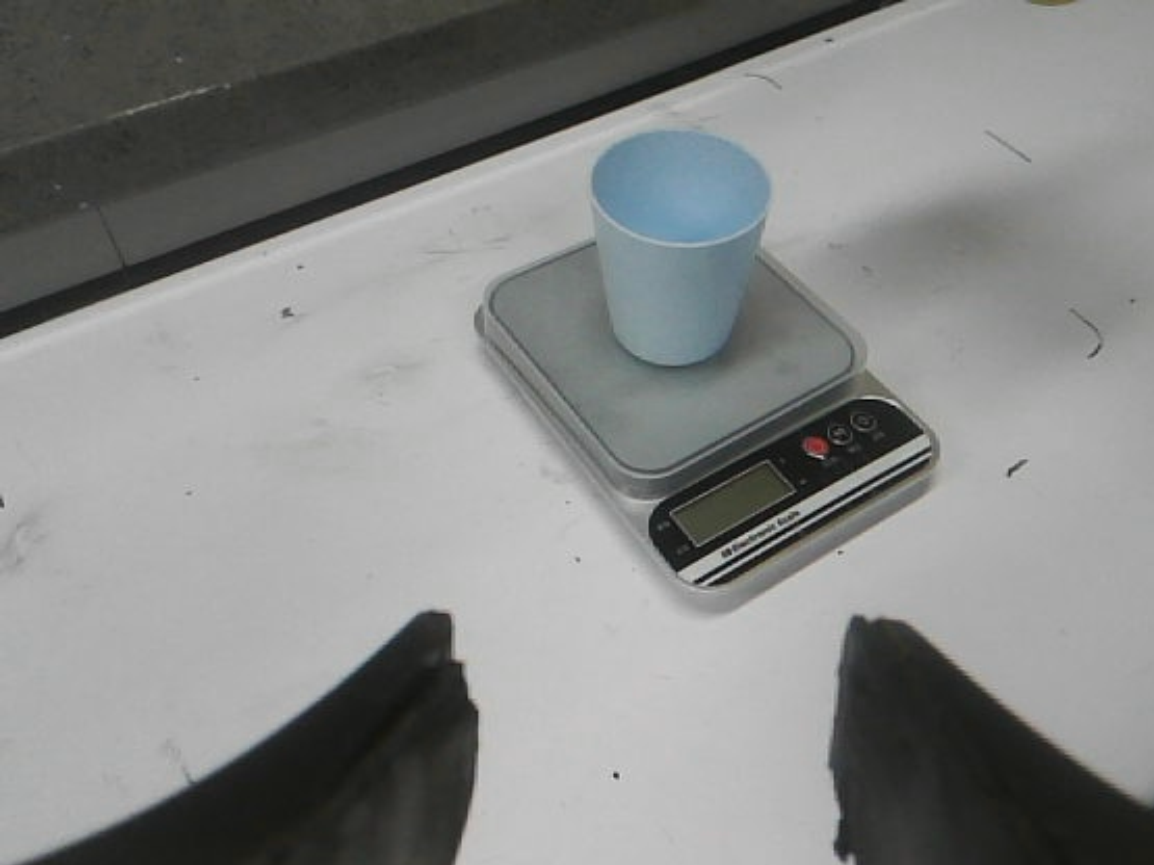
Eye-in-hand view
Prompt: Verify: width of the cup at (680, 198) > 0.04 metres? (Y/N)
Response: Y

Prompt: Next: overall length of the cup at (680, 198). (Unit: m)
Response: About 0.100 metres

